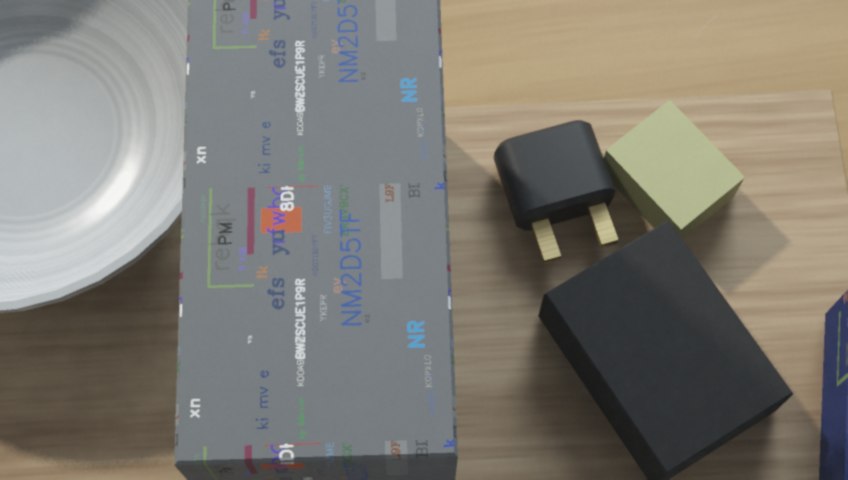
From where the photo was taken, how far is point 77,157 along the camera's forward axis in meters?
0.54

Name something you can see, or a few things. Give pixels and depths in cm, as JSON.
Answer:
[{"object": "box", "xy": [662, 353], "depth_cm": 48.5}]

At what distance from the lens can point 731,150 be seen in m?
0.54

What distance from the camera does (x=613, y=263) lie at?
0.50m

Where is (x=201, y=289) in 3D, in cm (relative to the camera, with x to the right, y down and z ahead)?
(-4.8, 1.1, 30.7)

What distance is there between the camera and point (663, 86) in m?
0.55

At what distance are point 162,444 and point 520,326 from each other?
5.34 inches

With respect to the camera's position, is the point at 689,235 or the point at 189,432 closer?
the point at 189,432

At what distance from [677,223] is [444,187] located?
0.700 feet

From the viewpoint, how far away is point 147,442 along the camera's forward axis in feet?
1.65

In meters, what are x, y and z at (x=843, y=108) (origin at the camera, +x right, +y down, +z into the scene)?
(0.163, -0.051, 0.549)

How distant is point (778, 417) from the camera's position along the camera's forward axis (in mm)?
507

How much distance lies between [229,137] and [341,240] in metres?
0.04

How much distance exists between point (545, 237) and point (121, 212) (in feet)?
0.52

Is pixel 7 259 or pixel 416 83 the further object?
pixel 7 259

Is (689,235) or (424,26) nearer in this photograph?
(424,26)

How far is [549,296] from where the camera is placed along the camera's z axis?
49.2 cm

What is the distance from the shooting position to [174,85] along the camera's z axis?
0.54 m
